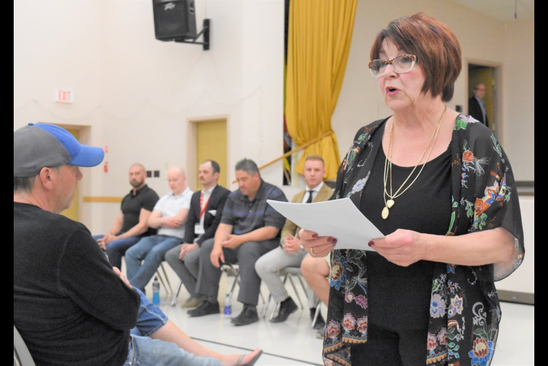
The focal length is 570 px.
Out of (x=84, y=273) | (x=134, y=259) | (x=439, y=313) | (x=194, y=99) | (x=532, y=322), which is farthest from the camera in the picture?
(x=194, y=99)

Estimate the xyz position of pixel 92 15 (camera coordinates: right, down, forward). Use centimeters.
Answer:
(-324, -298, 1016)

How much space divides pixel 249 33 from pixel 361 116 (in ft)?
6.22

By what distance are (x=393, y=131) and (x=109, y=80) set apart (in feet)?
30.9

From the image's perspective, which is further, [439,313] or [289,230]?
[289,230]

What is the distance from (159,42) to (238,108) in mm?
2220

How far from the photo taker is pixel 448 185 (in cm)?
132

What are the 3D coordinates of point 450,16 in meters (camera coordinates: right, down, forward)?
(2.51, -2.38, 8.13)

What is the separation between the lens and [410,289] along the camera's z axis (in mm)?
1336

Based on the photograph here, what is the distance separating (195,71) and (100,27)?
273cm

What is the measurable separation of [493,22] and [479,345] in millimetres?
8499

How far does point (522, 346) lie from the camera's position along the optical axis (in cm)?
421

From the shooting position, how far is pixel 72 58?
9.98 m

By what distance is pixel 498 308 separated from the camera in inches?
51.1

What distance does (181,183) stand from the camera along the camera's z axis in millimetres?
6398

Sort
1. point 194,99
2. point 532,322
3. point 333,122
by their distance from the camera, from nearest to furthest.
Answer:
point 532,322 → point 333,122 → point 194,99

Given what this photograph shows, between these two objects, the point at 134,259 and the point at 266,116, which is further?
the point at 266,116

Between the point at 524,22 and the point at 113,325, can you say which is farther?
the point at 524,22

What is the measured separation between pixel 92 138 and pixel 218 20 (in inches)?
141

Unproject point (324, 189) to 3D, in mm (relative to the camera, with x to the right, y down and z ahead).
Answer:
(456, 54, 5145)

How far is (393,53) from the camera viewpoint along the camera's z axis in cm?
138

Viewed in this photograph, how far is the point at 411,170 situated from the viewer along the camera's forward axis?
54.4 inches

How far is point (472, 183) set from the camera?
1271 mm
